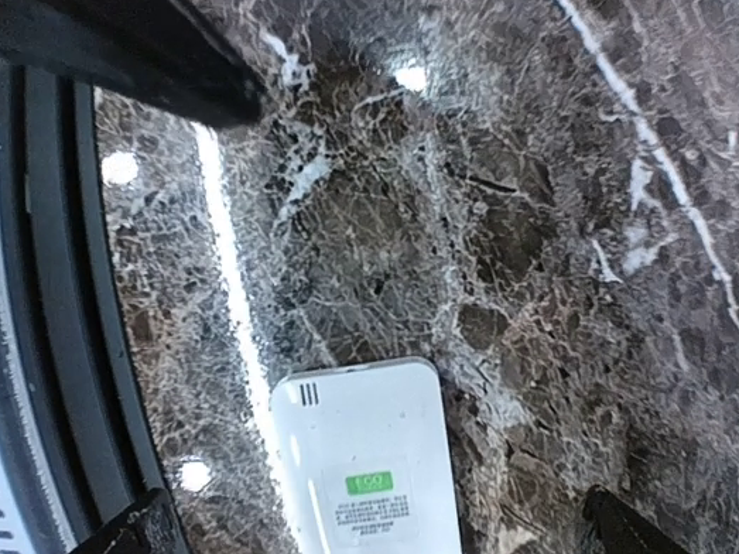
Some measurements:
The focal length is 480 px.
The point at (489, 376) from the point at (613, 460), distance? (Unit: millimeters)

~62 mm

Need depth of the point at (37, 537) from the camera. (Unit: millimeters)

~163 mm

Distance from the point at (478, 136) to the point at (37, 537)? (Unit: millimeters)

~255 mm

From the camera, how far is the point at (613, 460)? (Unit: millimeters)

~159 mm

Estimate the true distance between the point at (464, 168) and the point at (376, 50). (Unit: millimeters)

~55 mm

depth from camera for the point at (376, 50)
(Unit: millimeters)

~166 mm

